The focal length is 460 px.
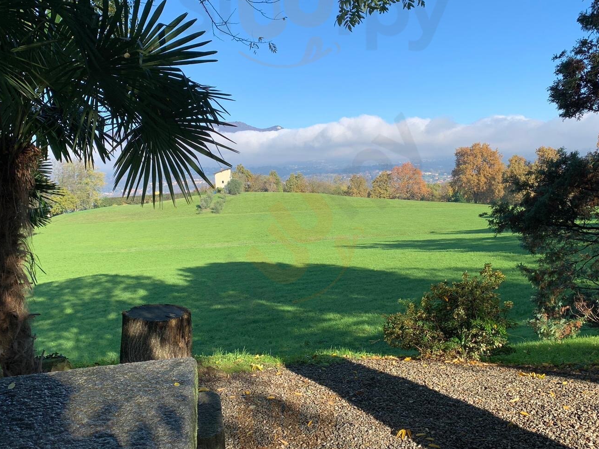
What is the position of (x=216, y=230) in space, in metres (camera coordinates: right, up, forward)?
(-7.27, -0.48, 40.29)

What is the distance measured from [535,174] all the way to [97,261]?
2577 centimetres

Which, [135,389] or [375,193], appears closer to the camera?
[135,389]

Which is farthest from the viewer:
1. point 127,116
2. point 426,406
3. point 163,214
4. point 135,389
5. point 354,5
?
point 163,214

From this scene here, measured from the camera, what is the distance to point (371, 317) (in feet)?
43.1

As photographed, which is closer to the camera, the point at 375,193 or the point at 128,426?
the point at 128,426

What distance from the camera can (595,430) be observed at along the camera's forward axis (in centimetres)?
353

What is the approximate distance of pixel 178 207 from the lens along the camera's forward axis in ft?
190

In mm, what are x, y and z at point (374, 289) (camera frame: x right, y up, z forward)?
(2890, -2472, 17384)

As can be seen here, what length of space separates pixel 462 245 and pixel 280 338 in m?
20.2

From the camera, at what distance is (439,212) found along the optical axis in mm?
50631

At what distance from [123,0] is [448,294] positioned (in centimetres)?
523

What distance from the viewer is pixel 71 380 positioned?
2563 millimetres

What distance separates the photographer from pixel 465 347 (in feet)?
20.0

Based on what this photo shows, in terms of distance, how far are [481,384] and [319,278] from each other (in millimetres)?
15301

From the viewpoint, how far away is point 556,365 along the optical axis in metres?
5.59

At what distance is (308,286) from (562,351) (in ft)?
40.4

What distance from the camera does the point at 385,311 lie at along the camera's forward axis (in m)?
13.9

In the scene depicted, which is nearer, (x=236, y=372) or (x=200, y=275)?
(x=236, y=372)

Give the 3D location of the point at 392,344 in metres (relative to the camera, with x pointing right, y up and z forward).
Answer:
(1.33, -1.70, 6.45)

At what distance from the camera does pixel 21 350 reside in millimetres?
4555

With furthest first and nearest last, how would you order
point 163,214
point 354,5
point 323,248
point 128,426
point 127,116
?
point 163,214 → point 323,248 → point 354,5 → point 127,116 → point 128,426

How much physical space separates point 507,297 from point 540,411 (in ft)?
39.3
